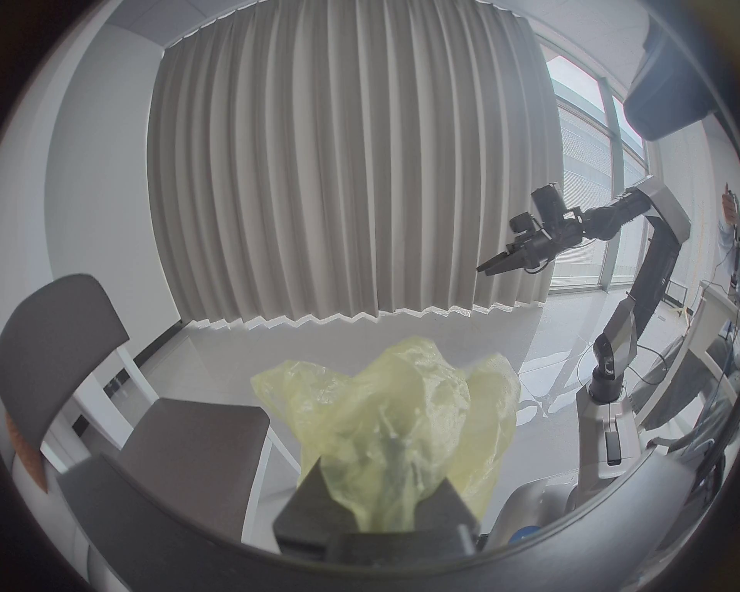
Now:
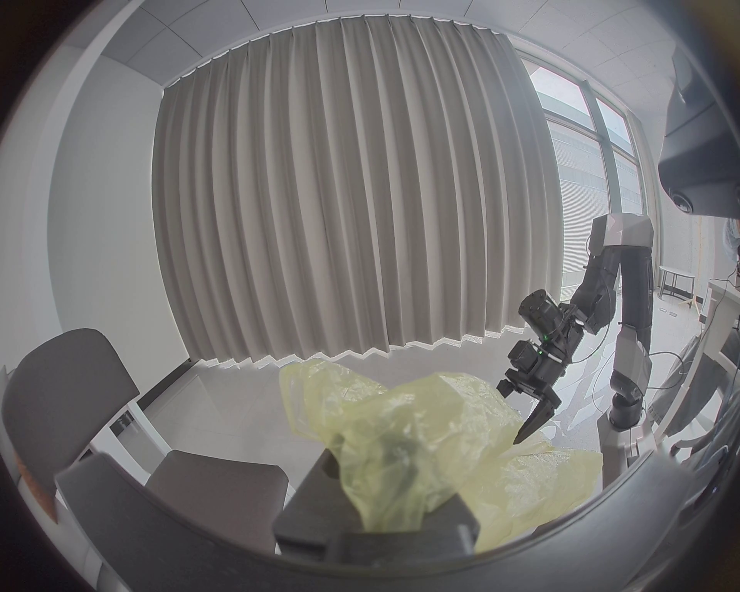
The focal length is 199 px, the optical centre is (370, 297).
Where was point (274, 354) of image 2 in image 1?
[265, 315]
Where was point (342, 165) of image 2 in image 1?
[342, 126]
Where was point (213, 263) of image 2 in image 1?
[206, 222]
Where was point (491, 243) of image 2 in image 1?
[488, 218]
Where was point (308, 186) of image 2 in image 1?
[306, 146]
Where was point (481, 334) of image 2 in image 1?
[469, 308]
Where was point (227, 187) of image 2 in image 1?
[224, 145]
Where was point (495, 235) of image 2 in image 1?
[493, 211]
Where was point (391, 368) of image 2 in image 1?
[380, 332]
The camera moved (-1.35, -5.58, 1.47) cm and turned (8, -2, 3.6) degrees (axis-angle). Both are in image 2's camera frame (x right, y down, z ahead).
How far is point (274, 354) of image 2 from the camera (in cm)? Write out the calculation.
In image 1: (265, 315)
Lens distortion: too large to triangulate
Estimated depth ≈ 148.0 cm
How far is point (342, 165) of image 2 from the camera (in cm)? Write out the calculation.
In image 1: (342, 126)
Lens distortion: too large to triangulate
Estimated depth ≈ 113.9 cm
